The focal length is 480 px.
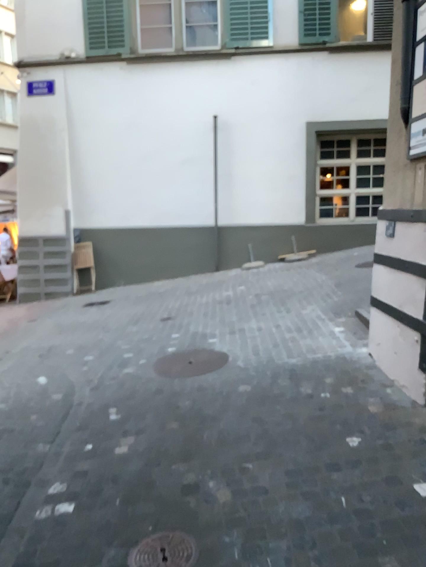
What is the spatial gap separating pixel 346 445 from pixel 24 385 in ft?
8.92

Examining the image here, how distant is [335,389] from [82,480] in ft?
5.91

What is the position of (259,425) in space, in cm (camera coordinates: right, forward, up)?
(30, 302, -94)

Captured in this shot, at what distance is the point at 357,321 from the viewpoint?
4973 mm

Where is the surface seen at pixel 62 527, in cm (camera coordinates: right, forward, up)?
(-70, 224, -117)

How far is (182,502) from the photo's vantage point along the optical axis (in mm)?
2338

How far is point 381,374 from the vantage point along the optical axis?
11.7 ft

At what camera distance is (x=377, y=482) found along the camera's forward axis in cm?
233

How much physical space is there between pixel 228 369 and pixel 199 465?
57.5 inches

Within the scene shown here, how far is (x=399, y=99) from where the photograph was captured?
3293mm

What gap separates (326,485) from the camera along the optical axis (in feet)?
7.73

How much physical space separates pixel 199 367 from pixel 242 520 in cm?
209

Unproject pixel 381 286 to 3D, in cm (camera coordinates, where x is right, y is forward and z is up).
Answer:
(129, 365, -6)

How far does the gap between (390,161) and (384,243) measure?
603mm

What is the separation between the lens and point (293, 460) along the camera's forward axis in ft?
8.52

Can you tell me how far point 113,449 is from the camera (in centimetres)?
291

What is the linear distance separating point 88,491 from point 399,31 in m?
3.42

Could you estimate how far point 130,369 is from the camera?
4.39m
